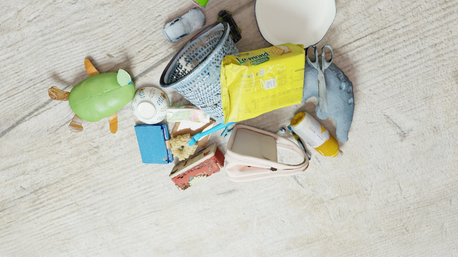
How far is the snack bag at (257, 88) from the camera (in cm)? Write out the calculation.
Edges: (219, 82), (303, 82)
Actual size parallel to the image plane ~ 20.0 cm
Size in the image = 303 - 219 = 84 px
Focal length ~ 330 px
Distance = focal length * actual size / size in the image = 330 * 20.0 / 84 = 78.6 cm
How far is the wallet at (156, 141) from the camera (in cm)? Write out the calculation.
Edges: (153, 124), (153, 163)
Actual size parallel to the image plane ~ 12.3 cm
Size in the image = 163 - 124 = 39 px
Distance = focal length * actual size / size in the image = 330 * 12.3 / 39 = 104.1 cm
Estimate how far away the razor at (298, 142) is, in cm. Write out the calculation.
Edges: (287, 126), (310, 157)
Actual size parallel to the image plane ~ 12.0 cm
Size in the image = sqrt((310 - 287)**2 + (157 - 126)**2) = 39 px
Distance = focal length * actual size / size in the image = 330 * 12.0 / 39 = 101.5 cm
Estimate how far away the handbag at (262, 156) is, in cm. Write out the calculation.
Edges: (224, 158), (308, 158)
Actual size parallel to the image plane ~ 23.7 cm
Size in the image = 308 - 224 = 84 px
Distance = focal length * actual size / size in the image = 330 * 23.7 / 84 = 93.1 cm
